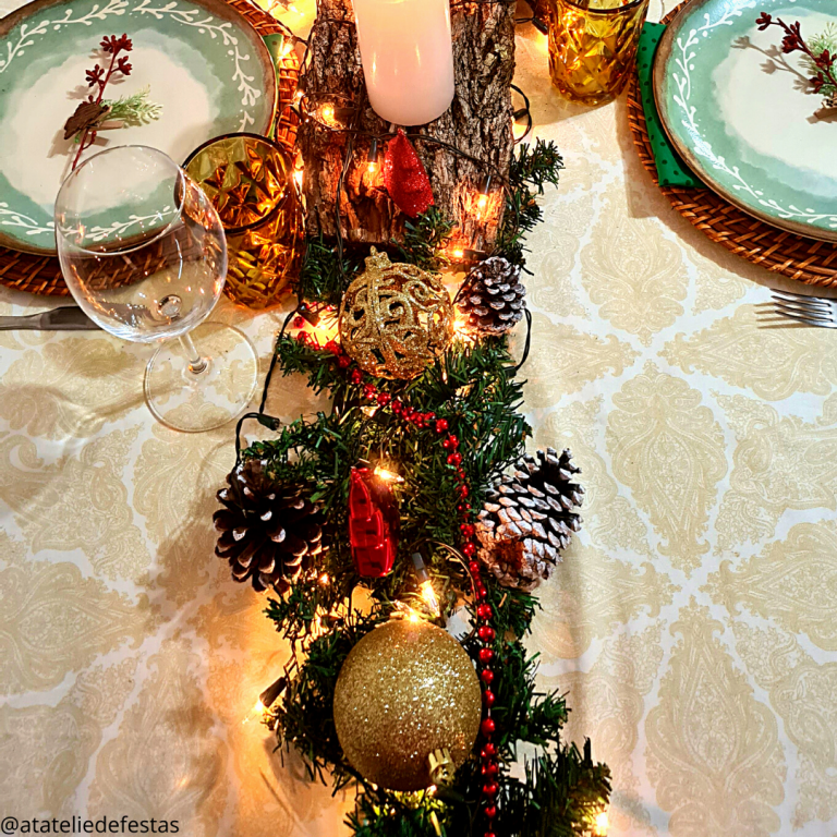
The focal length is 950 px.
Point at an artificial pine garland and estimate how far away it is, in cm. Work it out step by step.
Position in the image: (433, 533)
Edges: (411, 222), (449, 833)
Size in the image = √((449 − 411)² + (833 − 222)²) = 612 px
Actual size ≈ 32.3 cm
Distance from the camera = focal length × actual size ÷ size in the image = 950 × 32.3 ÷ 612 = 50.1 cm
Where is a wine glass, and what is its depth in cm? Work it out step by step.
Position in the image: (156, 280)
Edges: (97, 154), (221, 424)
Size in the image = √((221 − 97)² + (424 − 154)²) = 297 px
Actual size ≈ 15.4 cm
Distance from the camera = focal length × actual size ÷ size in the image = 950 × 15.4 ÷ 297 = 49.3 cm
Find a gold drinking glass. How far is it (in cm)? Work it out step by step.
Position in the image: (252, 214)
Edges: (232, 135), (274, 303)
Size in the image = √((274 − 232)² + (303 − 135)²) = 173 px
Actual size ≈ 10.4 cm
Distance from the camera = focal length × actual size ÷ size in the image = 950 × 10.4 ÷ 173 = 57.1 cm
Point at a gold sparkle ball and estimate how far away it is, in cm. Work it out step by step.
Position in the image: (407, 703)
Edges: (385, 786), (426, 622)
Size in the image = √((426 − 385)² + (786 − 622)²) = 169 px
Actual size ≈ 7.5 cm
Distance from the camera = focal length × actual size ÷ size in the image = 950 × 7.5 ÷ 169 = 42.2 cm
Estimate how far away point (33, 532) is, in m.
0.54
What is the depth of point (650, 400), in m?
0.57
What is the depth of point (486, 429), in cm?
52.2
